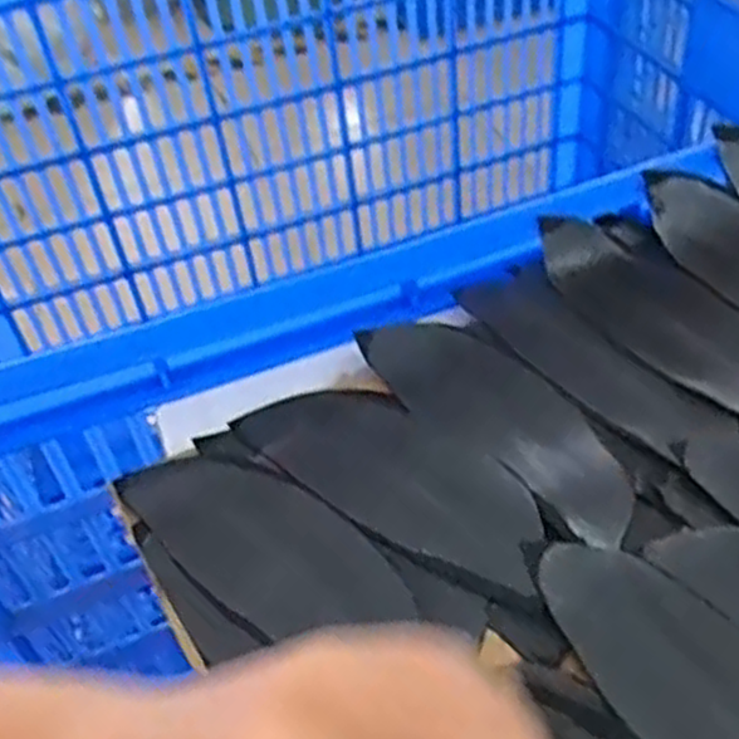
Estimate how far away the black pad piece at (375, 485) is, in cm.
33.4
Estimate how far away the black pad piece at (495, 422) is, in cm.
34.3
